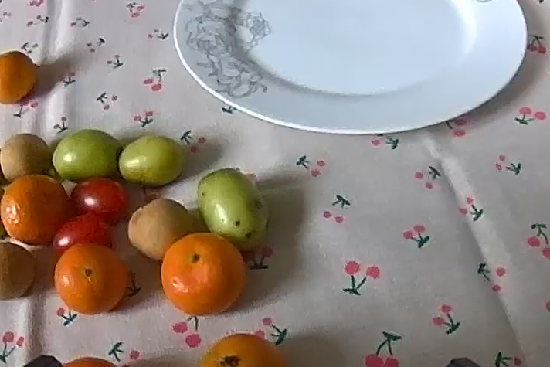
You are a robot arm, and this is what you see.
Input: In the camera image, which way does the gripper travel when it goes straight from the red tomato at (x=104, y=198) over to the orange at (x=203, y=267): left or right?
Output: right
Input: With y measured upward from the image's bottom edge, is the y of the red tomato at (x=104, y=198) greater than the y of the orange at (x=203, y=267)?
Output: yes
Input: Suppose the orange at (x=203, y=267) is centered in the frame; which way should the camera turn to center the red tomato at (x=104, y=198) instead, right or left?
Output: left
